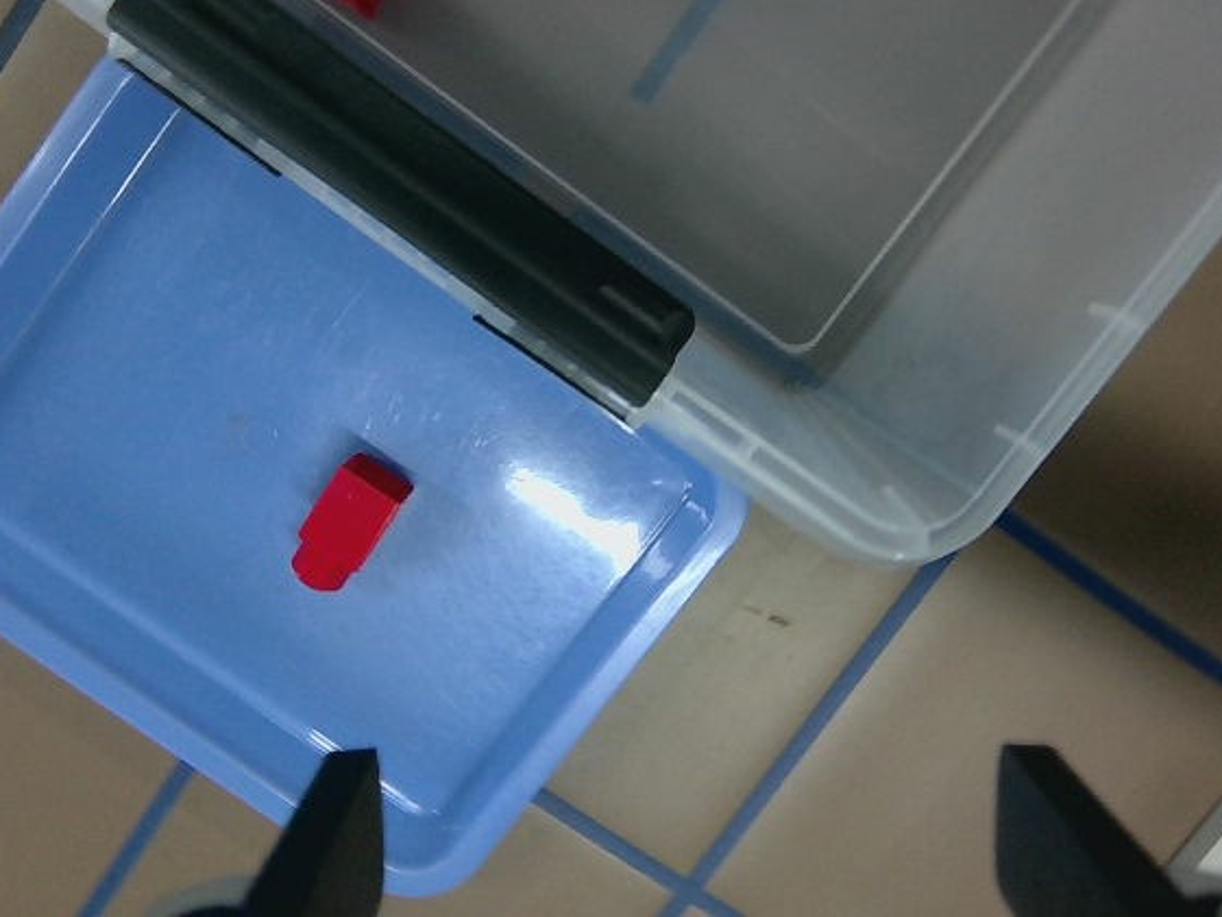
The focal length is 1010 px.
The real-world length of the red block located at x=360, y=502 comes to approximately 6.1 cm.
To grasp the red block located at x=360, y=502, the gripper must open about 3.1 cm.
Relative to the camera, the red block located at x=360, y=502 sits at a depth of 44.1 cm.
